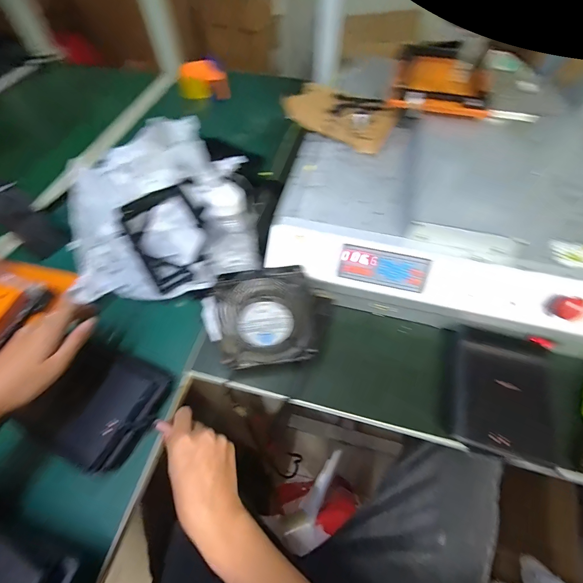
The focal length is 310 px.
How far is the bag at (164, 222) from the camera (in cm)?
50.5
